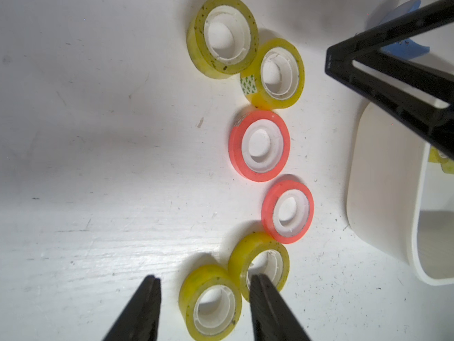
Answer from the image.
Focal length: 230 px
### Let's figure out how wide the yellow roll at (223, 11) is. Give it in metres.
0.051 m

